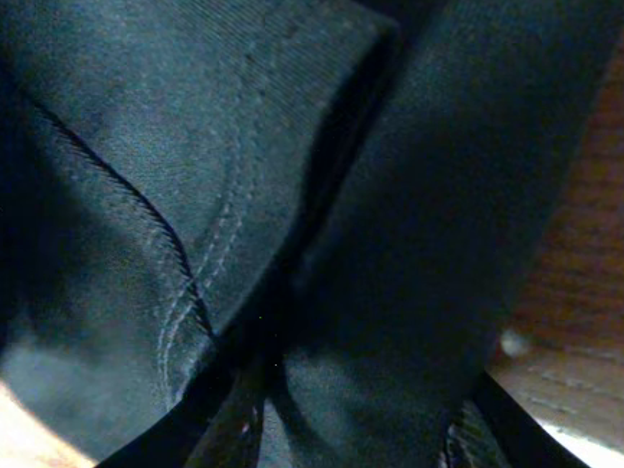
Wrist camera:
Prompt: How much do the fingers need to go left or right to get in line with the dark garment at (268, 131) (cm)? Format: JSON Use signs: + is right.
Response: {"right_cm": -1.6}

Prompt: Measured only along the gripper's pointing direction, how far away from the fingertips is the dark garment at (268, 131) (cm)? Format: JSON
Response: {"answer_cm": 1.3}

